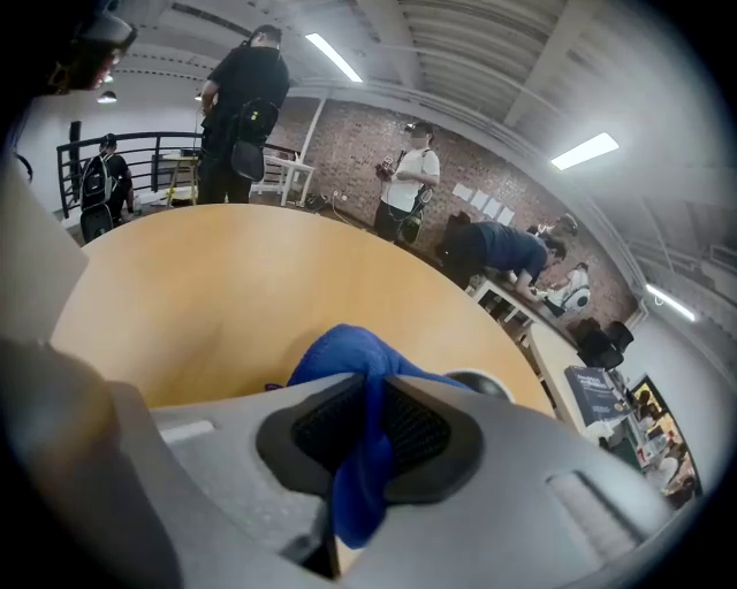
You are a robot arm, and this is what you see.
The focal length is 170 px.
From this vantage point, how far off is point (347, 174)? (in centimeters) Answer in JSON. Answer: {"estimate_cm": 304.8}
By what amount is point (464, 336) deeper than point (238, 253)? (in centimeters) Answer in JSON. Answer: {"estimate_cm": 7.6}
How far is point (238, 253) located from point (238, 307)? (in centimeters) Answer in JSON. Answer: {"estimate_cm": 12.7}
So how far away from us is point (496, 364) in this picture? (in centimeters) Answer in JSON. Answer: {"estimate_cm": 28.6}
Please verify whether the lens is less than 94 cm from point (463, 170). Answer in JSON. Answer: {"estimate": false}
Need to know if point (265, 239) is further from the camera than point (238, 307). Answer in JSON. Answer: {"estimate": true}
